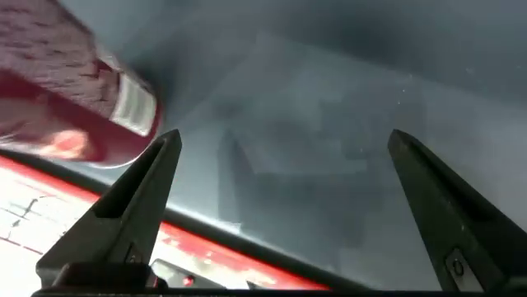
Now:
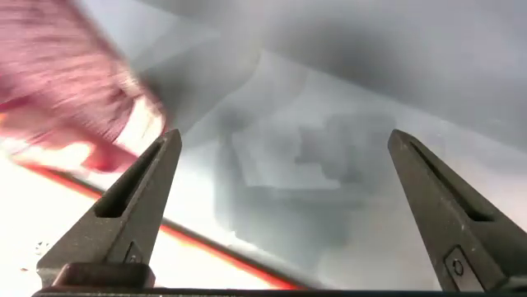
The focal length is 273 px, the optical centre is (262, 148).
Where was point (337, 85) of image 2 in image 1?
[340, 58]
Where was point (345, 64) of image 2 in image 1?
[348, 35]
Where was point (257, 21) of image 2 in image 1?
out of view
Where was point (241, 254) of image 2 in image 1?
[248, 243]
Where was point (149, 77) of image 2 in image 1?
[141, 65]
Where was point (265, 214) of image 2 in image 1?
[271, 201]
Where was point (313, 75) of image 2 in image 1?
[313, 49]
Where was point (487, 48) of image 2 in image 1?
out of view
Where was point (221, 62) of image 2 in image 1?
[215, 43]
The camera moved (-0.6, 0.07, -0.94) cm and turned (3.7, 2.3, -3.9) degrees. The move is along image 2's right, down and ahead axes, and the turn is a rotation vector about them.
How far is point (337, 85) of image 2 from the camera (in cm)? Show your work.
Match in image 1: (340, 58)
Lens distortion: small
With the camera's turn undone = (340, 58) rotated by (-3.7, -2.3, 3.9) degrees = (332, 83)
Parallax in x = 332 - 337 = -5 px, too small to triangulate
Depth: about 20.7 cm
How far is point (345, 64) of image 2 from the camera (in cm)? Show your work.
Match in image 1: (348, 35)
Lens distortion: small
With the camera's turn undone = (348, 35) rotated by (-3.7, -2.3, 3.9) degrees = (341, 62)
Parallax in x = 341 - 345 = -4 px, too small to triangulate
Depth: about 21.3 cm
